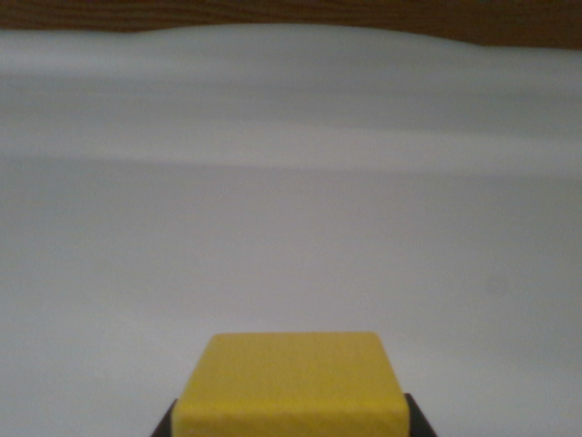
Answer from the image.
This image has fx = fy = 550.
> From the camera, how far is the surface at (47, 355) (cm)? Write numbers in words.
Thirty-five centimetres.
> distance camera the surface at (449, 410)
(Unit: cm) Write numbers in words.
Thirty-five centimetres.
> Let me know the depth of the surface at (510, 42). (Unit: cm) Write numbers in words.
Thirty-two centimetres.
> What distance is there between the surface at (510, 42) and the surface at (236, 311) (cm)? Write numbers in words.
Twenty-three centimetres.
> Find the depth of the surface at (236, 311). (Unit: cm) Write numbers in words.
Thirty-five centimetres.
